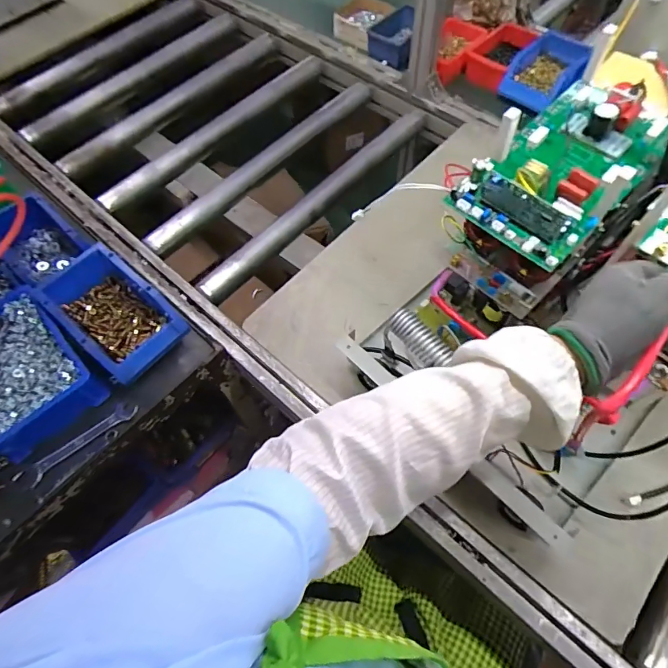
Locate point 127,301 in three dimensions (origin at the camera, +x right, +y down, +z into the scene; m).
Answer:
(-0.294, -0.046, 0.619)

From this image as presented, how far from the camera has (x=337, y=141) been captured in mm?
1603

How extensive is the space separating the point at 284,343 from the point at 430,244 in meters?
0.266

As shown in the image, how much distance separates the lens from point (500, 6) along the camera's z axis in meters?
0.880

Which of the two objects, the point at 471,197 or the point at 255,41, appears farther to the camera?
the point at 255,41

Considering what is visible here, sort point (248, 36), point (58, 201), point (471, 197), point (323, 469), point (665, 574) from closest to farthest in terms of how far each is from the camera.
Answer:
point (323, 469)
point (471, 197)
point (665, 574)
point (58, 201)
point (248, 36)

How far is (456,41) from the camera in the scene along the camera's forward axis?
0.898 m

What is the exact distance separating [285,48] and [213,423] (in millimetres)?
888

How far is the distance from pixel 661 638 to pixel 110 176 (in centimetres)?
109.6

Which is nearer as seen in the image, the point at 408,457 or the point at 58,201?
the point at 408,457

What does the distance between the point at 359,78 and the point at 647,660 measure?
40.56 inches

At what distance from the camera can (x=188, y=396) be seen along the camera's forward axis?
23.98 inches

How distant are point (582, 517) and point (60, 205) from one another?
880 mm

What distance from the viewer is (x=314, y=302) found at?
0.644m

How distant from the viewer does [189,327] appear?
60.0 centimetres

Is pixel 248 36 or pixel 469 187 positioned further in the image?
pixel 248 36

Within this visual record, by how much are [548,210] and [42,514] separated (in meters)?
0.644

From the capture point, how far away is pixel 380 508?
1.040 feet

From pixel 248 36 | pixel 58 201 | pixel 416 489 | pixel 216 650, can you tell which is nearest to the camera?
pixel 216 650

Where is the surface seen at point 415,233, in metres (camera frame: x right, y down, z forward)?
(0.125, -0.153, 0.660)

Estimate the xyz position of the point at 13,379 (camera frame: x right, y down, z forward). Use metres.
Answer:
(-0.397, 0.058, 0.537)

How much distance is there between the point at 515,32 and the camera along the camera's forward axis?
893 mm

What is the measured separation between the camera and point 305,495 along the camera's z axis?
0.277m
